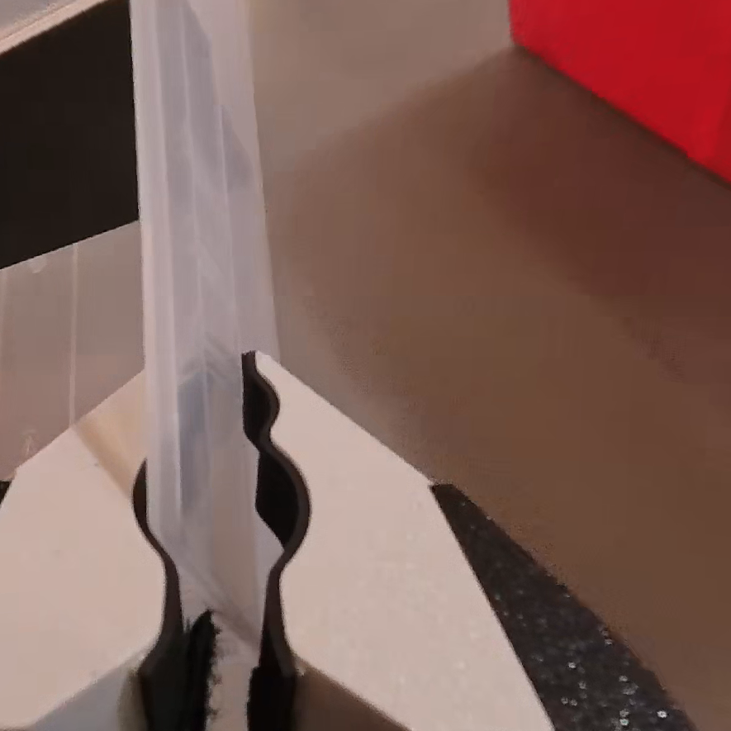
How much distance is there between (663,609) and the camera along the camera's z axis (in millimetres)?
230

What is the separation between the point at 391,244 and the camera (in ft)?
1.090

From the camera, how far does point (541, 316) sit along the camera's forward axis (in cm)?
29.7

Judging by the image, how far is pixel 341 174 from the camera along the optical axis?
363mm

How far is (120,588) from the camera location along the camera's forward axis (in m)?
0.072

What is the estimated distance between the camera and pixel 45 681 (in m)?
0.060

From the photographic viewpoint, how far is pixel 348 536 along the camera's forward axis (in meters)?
0.086
